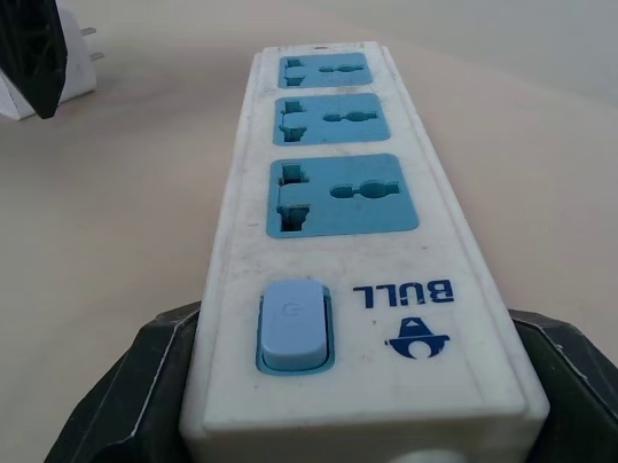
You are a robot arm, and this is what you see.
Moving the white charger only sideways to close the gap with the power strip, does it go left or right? Right
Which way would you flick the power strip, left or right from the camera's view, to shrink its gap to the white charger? Left
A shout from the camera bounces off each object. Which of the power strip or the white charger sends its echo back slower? The white charger
